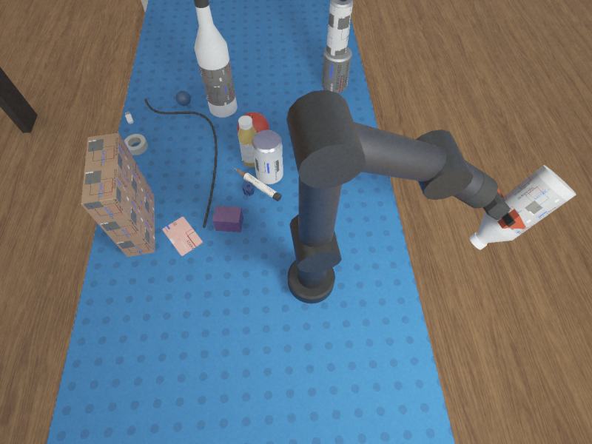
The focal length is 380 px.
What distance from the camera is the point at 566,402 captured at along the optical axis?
55.46 inches

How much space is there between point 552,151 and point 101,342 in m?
2.274

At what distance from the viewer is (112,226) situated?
0.703m

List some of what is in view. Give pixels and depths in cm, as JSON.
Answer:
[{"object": "bottle", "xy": [214, 64], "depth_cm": 88.1}, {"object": "marker", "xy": [260, 185], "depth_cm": 88.9}, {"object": "can", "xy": [339, 27], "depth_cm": 91.1}]

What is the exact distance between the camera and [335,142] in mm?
370

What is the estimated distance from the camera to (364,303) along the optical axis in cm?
76.2

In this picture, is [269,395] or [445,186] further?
[269,395]

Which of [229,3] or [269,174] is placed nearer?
[269,174]

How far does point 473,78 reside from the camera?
232.9cm

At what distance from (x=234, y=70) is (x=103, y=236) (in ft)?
2.004

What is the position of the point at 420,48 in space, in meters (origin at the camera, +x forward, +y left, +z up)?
(2.478, -0.819, 1.139)

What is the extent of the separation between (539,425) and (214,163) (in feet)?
4.811

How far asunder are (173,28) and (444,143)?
104.4 cm

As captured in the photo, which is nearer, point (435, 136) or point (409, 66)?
point (435, 136)

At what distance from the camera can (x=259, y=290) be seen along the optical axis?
30.48 inches

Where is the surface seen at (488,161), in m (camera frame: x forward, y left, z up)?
(1.995, -1.015, 0.319)

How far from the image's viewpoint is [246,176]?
35.50 inches

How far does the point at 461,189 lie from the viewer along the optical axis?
576mm
